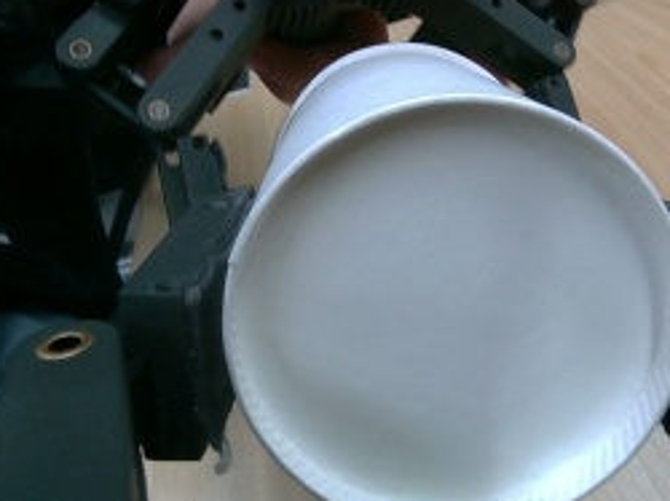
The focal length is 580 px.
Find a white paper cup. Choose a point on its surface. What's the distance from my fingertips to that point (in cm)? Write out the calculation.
Where the fingertips would meet: pixel (425, 231), depth: about 11.2 cm
White paper cup: pixel (456, 306), depth: about 7.3 cm
Forward = object depth - fingertip depth = 7.3 - 11.2 = -3.9 cm
Right of the fingertips: about 0.1 cm
Down from the fingertips: about 0.7 cm
Straight-line distance = sqrt(forward^2 + right^2 + down^2) = sqrt((-3.9)^2 + 0.1^2 + 0.7^2) = 4.0 cm
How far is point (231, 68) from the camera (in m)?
0.153
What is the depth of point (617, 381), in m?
0.075
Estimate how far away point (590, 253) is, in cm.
7.3
